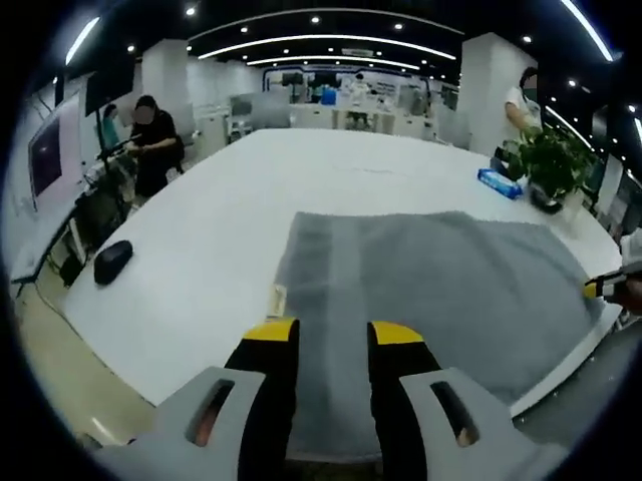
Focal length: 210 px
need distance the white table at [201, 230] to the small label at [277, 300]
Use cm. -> roughly 20.9 cm
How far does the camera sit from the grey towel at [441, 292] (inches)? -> 9.5 in.
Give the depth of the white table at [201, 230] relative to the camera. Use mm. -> Somewhere near 327 mm.
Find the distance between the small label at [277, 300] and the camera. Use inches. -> It's roughly 9.0 in from the lens.
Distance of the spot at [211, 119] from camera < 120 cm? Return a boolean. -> false
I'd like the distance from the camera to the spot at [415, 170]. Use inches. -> Approximately 23.3 in.
